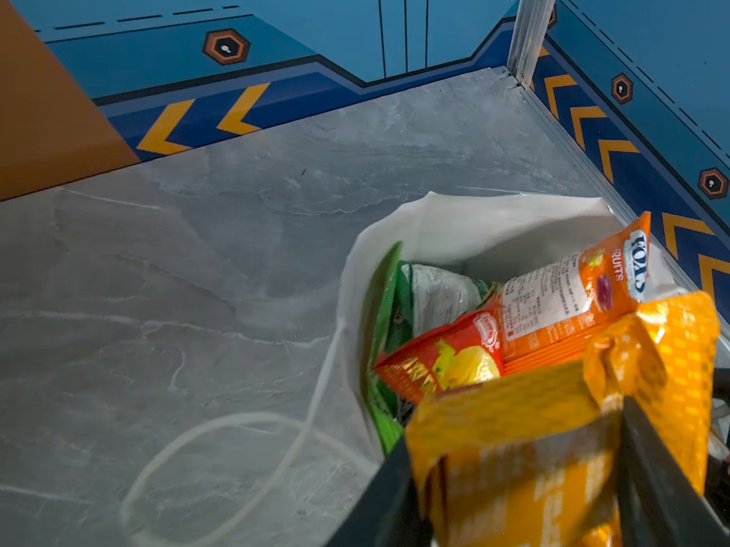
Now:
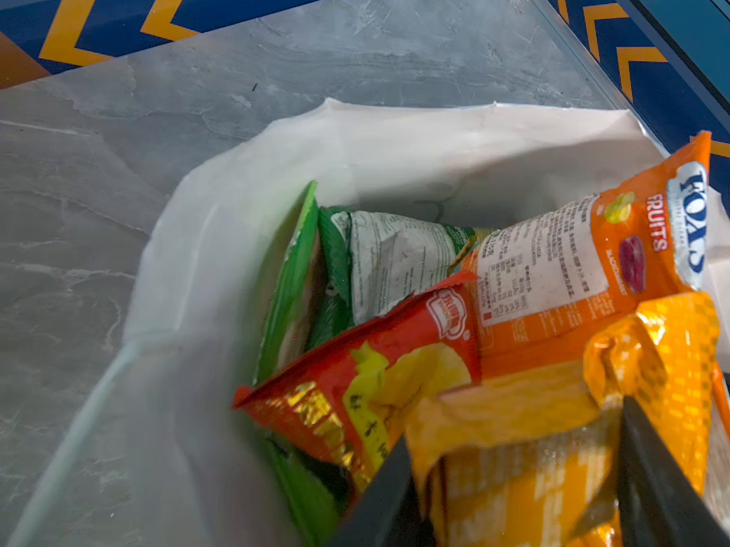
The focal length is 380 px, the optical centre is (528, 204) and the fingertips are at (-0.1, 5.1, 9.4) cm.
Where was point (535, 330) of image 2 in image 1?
[543, 339]
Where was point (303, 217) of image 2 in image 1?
[394, 265]
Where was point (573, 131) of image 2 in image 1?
[567, 209]
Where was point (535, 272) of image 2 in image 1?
[543, 300]
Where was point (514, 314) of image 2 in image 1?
[529, 330]
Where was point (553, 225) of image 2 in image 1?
[554, 270]
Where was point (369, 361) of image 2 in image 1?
[445, 349]
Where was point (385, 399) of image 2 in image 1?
[452, 375]
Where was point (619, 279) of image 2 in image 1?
[596, 302]
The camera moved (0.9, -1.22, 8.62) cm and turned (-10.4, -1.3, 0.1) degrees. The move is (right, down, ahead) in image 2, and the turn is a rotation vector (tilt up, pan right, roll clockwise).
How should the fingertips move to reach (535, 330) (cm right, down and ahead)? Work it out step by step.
In image 1: (543, 339)
Lens distortion: small
Without the rotation = (543, 339) rotated by (10.4, 1.3, -0.1) degrees = (551, 265)
Shift in y = 265 − 330 = -65 px
Pixels from centre = 265 − 204 = 61 px
Depth = (focal length × move down − pixels from centre × move ahead) ÷ shift = (380 × (-1.22) − 61 × 8.62) ÷ (-65) = (-463.6 − 525.82) ÷ (-65) = -989.42 ÷ (-65) = 15.2 cm
Right of the camera ≈ 0.3 cm
Down from the camera ≈ 4.7 cm
Offset = (right, down, depth) − fingertips = (0.3, 4.7, 15.2) − (-0.1, 5.1, 9.4) = (0.4, -0.4, 5.8) cm
Is that point where the fingertips would close? no
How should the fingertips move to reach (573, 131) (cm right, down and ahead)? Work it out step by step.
In image 1: (567, 209)
Lens distortion: small
Without the rotation = (567, 209) rotated by (10.4, 1.3, -0.1) degrees = (576, 139)
Shift in y = 139 − 131 = 8 px, too small to triangulate
Depth ≈ 16.9 cm
Right of the camera ≈ 2.0 cm
Down from the camera ≈ -3.0 cm
Offset = (right, down, depth) − fingertips = (2.0, -3.0, 16.9) − (-0.1, 5.1, 9.4) = (2.1, -8.1, 7.5) cm
Is that point where the fingertips would close? no
